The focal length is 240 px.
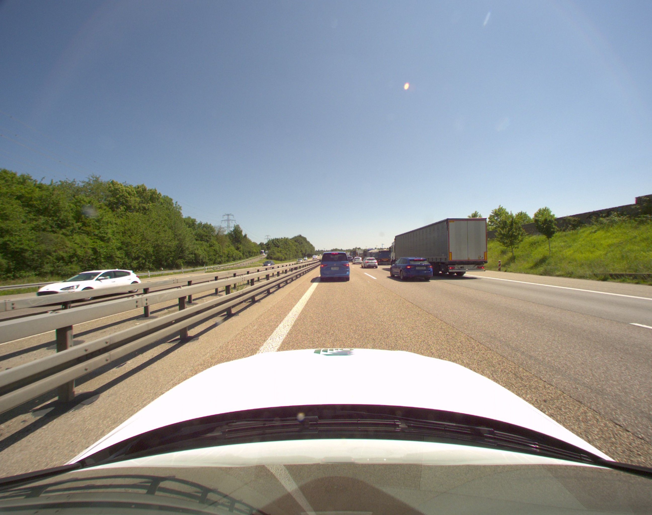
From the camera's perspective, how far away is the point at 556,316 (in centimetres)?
594

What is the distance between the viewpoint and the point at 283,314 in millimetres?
6683

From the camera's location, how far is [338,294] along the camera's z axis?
10.2 m

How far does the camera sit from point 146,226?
43.3 meters

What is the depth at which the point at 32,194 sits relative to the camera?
2994 cm

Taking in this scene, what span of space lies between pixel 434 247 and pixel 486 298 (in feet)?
33.7

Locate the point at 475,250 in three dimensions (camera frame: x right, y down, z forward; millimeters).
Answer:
(9337, -329, 15738)

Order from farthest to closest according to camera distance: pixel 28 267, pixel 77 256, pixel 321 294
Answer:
pixel 77 256 > pixel 28 267 > pixel 321 294

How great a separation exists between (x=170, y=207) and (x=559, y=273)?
232 feet

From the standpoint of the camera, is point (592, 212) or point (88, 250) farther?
point (88, 250)

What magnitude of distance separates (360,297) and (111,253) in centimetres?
4194

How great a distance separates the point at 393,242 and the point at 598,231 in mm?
18374

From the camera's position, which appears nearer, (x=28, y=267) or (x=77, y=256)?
(x=28, y=267)

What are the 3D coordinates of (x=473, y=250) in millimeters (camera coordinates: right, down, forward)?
(9207, -326, 15743)

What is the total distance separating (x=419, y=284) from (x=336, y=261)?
15.9 feet

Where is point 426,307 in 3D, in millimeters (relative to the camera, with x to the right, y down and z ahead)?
(2816, 1489, 7162)

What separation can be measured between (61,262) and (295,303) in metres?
36.5

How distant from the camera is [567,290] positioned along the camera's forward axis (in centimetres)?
1033

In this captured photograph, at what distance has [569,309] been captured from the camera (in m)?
6.67

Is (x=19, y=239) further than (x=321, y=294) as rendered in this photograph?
Yes

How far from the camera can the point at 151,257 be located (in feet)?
146

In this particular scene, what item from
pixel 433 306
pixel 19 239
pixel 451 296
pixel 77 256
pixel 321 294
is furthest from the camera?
pixel 77 256

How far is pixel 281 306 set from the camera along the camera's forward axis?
7.79 meters
